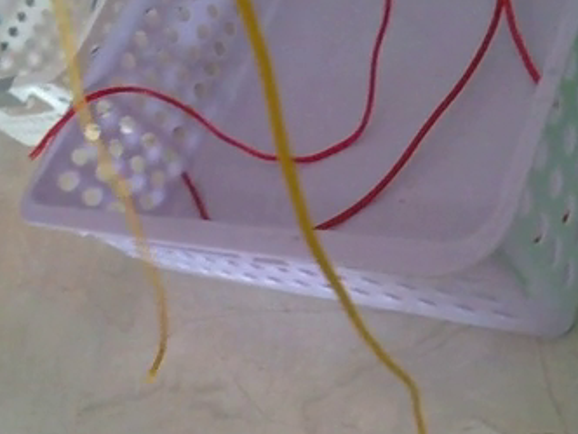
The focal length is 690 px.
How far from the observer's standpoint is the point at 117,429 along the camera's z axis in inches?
13.26

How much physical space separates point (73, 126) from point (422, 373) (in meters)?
0.213

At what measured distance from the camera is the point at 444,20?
33.8cm

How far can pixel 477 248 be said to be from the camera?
0.166 metres

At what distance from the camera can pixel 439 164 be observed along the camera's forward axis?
294mm

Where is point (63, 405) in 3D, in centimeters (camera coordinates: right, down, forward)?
(-12.7, 10.6, 37.4)

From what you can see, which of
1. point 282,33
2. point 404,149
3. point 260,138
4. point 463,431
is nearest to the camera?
point 463,431

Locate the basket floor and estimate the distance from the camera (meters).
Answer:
(432, 94), 0.318 meters

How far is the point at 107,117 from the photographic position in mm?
364

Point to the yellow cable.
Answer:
(383, 356)

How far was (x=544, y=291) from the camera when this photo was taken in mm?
199

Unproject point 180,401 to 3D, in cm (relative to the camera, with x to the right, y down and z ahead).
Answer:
(-5.2, 8.9, 32.1)

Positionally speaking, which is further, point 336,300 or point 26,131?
point 26,131

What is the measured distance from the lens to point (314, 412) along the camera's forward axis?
27.2 cm

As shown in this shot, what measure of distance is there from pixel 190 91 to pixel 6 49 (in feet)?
0.779

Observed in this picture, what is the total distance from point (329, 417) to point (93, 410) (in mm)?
153

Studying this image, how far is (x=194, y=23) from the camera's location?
40.2 cm

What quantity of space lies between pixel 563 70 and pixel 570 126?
0.020 metres
